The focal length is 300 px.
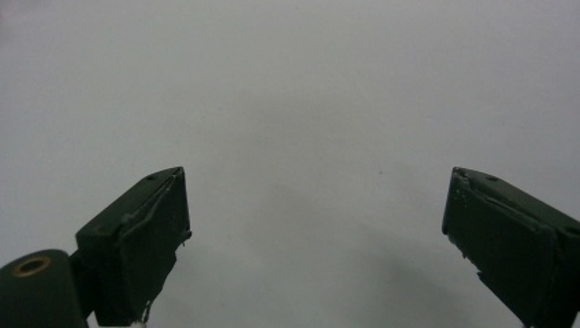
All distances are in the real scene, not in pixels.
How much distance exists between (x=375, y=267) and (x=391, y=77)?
0.11 metres

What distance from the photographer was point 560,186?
0.448 feet

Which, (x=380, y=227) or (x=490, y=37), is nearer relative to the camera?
(x=380, y=227)

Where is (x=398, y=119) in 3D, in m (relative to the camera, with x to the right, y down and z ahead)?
(0.058, -0.024, 0.159)

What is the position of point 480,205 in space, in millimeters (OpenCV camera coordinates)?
(50, 11, 77)

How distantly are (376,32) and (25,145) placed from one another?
8.55 inches

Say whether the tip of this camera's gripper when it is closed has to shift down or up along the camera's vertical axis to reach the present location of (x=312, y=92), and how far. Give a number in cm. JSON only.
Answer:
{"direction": "up", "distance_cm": 4.7}

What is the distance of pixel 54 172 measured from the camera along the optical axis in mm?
148

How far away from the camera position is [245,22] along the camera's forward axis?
0.21 meters

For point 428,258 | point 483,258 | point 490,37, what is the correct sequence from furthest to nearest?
point 490,37 > point 428,258 > point 483,258

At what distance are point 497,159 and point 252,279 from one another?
0.13m

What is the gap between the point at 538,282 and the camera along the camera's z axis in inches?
2.44

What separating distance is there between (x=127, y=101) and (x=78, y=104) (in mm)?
29

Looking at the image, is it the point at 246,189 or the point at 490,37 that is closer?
the point at 246,189

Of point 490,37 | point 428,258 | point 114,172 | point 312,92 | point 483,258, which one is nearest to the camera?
point 483,258

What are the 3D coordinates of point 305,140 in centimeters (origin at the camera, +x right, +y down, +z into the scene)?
(0.8, -1.2, 15.4)

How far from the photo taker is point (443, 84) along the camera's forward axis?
0.17 metres

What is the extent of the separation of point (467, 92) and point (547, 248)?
0.13 meters

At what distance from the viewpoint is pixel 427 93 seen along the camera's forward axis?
16.7 centimetres

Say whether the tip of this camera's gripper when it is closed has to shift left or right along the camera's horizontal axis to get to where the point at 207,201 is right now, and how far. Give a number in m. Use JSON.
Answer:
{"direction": "left", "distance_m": 0.047}

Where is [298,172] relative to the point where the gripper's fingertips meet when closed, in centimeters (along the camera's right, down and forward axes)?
(-0.4, -0.2, 3.2)

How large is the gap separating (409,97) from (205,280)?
14.0cm

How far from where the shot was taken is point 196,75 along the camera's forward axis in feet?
0.59

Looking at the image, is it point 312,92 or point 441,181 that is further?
point 312,92

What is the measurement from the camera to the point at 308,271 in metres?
0.12

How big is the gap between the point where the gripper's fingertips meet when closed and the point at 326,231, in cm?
3.0

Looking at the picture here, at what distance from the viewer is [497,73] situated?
17.4 centimetres
